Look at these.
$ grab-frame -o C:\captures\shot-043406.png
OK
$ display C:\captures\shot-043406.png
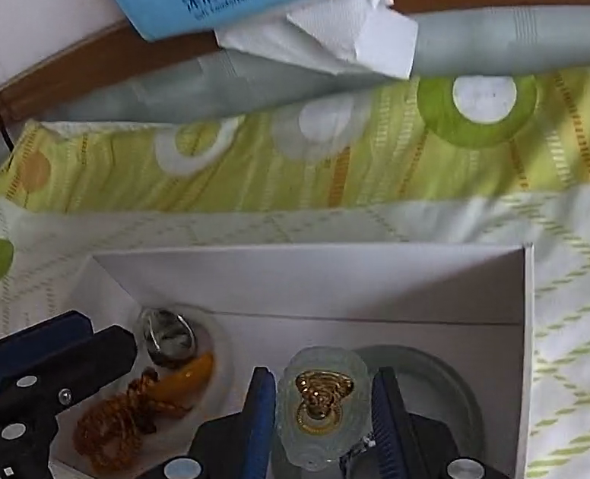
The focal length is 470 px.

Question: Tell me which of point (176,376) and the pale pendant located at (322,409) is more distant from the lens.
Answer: point (176,376)

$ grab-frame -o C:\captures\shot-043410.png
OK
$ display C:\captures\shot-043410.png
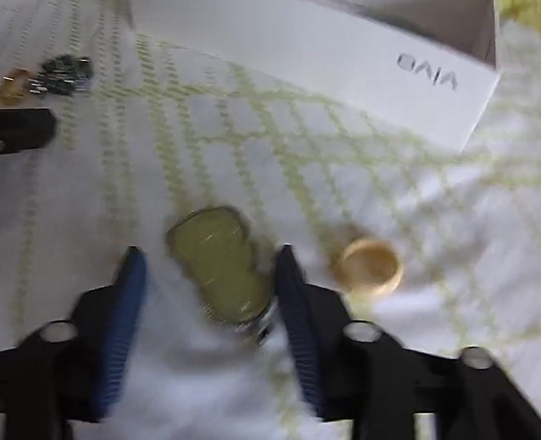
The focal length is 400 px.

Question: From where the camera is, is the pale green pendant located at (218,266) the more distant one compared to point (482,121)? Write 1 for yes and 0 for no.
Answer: 0

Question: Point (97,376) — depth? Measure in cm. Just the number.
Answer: 6.9

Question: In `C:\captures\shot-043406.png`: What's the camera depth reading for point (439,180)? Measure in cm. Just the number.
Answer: 21.7

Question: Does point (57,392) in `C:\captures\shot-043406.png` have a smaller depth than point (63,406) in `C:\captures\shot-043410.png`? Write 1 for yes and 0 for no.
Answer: 0

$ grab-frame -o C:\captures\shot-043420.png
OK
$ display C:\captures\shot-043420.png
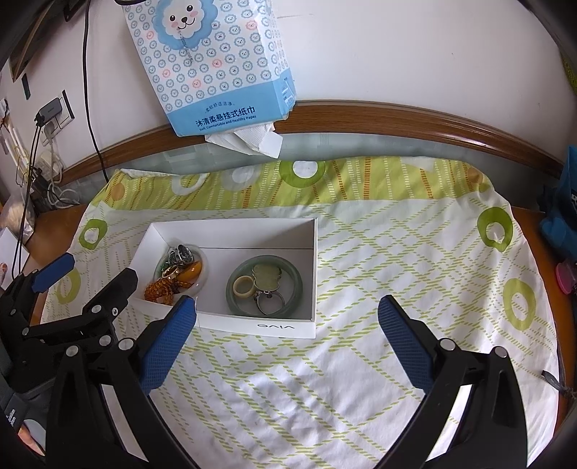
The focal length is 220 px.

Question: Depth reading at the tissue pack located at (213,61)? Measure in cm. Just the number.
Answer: 16.4

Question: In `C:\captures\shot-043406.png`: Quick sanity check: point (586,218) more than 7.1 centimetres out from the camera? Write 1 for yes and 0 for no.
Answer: 1

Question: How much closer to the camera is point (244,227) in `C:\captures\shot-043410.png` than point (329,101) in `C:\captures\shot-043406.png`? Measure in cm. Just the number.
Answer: 13.5

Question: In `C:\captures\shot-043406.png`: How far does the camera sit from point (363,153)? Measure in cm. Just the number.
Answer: 24.6

